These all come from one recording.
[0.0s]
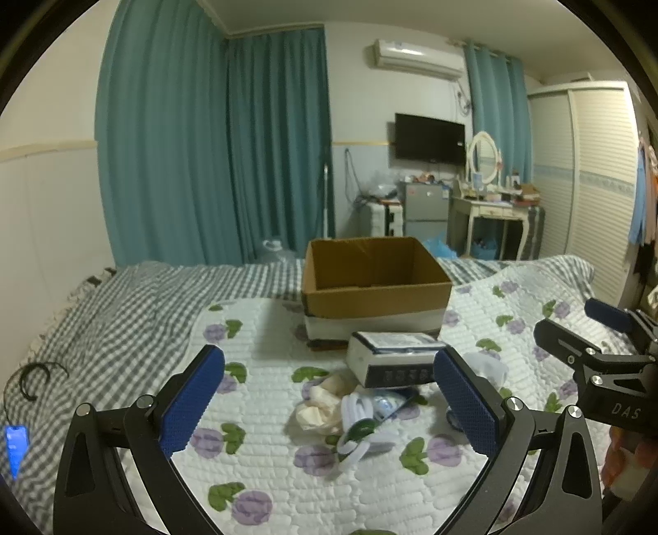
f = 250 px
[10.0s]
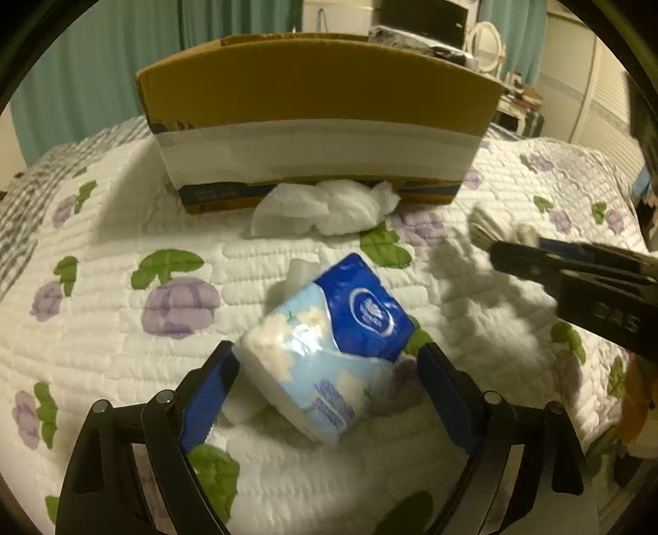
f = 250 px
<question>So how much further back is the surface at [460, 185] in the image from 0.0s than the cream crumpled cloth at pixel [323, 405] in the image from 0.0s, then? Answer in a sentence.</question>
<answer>The surface at [460, 185] in the image from 0.0s is 171.1 cm farther back.</answer>
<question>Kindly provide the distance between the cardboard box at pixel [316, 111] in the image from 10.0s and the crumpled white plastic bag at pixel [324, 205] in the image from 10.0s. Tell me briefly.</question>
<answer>Just about 5.4 cm.</answer>
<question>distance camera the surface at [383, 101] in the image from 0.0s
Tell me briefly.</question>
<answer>Approximately 181.4 cm.</answer>
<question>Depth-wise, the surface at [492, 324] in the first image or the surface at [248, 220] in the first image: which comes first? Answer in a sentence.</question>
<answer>The surface at [492, 324] in the first image is the nearer one.</answer>
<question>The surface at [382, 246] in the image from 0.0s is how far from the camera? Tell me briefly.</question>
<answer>Somewhere near 49.4 cm.</answer>
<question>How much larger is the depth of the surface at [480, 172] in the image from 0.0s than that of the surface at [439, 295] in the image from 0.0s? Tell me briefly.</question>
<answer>Something like 165.5 cm.</answer>
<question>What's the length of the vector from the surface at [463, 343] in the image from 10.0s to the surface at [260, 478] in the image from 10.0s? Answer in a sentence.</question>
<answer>The distance is about 12.1 cm.</answer>
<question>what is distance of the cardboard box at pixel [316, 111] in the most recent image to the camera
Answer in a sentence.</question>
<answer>It's 10.8 cm away.</answer>
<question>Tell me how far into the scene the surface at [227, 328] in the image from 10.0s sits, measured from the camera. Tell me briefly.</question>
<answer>Maybe 11.7 cm.</answer>
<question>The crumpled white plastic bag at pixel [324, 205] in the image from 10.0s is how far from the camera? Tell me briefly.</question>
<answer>Approximately 14.1 cm.</answer>
